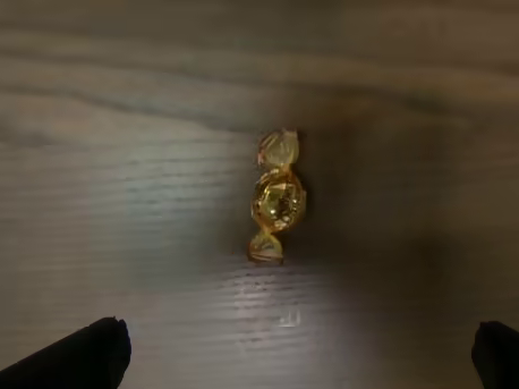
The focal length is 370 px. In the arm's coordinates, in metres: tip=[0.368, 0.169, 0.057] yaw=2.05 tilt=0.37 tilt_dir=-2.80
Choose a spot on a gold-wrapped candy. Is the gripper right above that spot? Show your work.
Gold-wrapped candy: at (277, 203)
Spot straight below the gripper: (298, 253)
Gap right in the picture ≈ -0.010 m
Gap up in the picture ≈ 0.024 m
Picture right, in the arm's axes = (cos(yaw), sin(yaw)) = (cos(2.05), sin(2.05)) = (-0.461, 0.887)
Picture up, in the arm's axes = (-sin(yaw), cos(yaw)) = (-0.887, -0.461)
Move = gap right × picture right + gap up × picture up = -0.010 × (-0.461, 0.887) + 0.024 × (-0.887, -0.461) = (-0.017, -0.020) m
Goal = tip + move = (0.368, 0.169) + (-0.017, -0.020) = (0.351, 0.149) m
Distance to move = √((-0.017)² + (-0.020)²) = 0.026 m
Lined up (within 0.02 m)? 0.026 ≥ 0.02, so no
